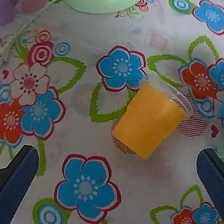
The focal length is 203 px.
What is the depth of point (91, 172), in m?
0.250
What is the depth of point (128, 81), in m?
0.301
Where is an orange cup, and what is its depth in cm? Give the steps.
Location: (149, 121)
Opposite edges: (129, 102), (170, 134)
Span in the image = √((170 − 129)² + (134 − 102)²) = 52 px
Actual span ≈ 6.1 cm
Depth = focal length × actual span ÷ span in the image = 203 × 6.1 ÷ 52 = 23.8 cm
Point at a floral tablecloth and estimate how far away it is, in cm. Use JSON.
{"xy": [81, 71], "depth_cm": 30.8}
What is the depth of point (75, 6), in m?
0.358
